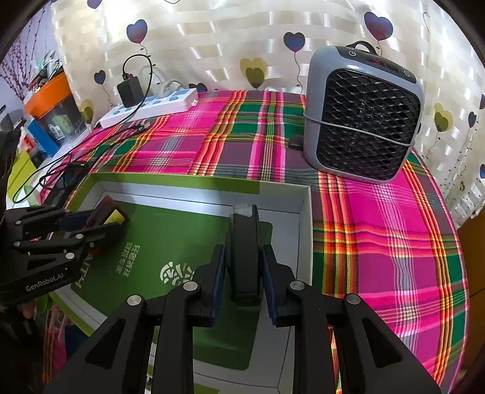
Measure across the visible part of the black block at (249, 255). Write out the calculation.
Actual span ~ 1.7 cm
Edges: (230, 255), (260, 255)
Span in the image = 260 - 230 = 30 px
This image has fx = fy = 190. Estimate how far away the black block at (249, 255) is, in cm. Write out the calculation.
Depth = focal length * actual span / span in the image = 190 * 1.7 / 30 = 10.8 cm
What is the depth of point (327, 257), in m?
0.131
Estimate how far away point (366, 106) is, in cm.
11.0
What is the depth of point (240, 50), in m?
0.285
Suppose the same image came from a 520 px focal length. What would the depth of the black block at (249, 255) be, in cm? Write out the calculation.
Depth = focal length * actual span / span in the image = 520 * 1.7 / 30 = 29.5 cm
